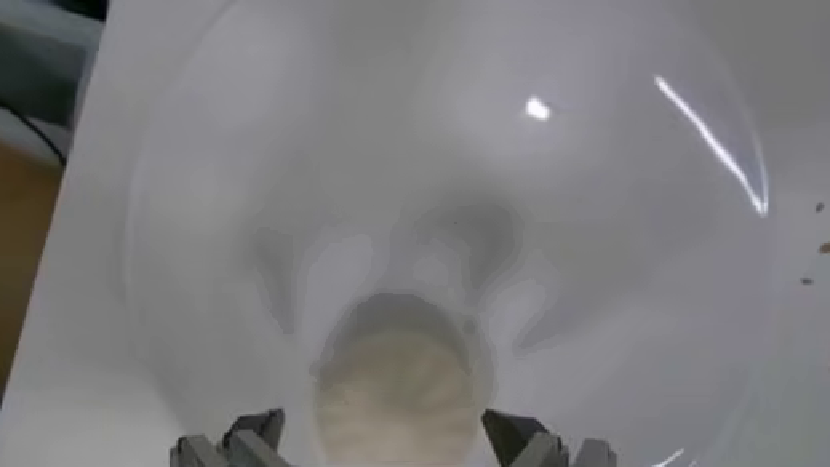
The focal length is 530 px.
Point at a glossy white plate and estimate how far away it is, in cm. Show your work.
Position in the image: (485, 155)
Edges: (136, 172), (768, 283)
Span in the image = √((768 - 136)² + (283 - 172)²) = 642 px
Real span ≈ 32.9 cm
Depth = focal length · real span / span in the image = 530 · 32.9 / 642 = 27.2 cm
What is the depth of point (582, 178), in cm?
27.2
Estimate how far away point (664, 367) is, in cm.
27.2
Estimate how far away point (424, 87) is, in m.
0.271
